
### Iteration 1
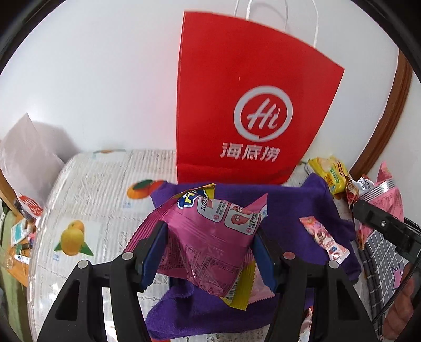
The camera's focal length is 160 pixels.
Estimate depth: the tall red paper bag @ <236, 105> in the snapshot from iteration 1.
17.9 centimetres

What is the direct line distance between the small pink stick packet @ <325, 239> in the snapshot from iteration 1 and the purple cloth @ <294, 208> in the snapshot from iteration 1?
9.1 centimetres


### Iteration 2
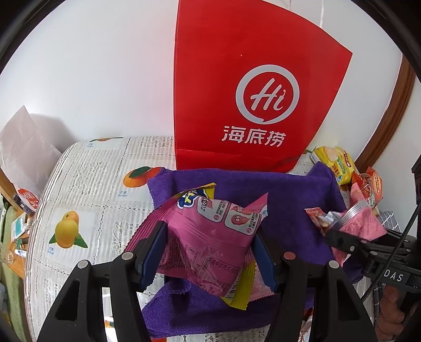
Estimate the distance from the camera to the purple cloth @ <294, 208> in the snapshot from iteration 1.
28.5 centimetres

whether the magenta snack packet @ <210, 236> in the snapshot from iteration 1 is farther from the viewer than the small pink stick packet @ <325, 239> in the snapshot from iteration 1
No

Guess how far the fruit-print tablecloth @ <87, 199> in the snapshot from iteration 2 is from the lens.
21.4 centimetres

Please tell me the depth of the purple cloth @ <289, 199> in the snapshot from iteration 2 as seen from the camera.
26.0 centimetres

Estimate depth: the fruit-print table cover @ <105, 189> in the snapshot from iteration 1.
26.1 centimetres

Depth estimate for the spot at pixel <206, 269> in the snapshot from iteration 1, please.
10.0 centimetres

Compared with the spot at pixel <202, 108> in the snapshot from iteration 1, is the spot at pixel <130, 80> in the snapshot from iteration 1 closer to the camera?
No

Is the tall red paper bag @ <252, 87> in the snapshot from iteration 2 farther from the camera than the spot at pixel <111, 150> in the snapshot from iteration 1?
No

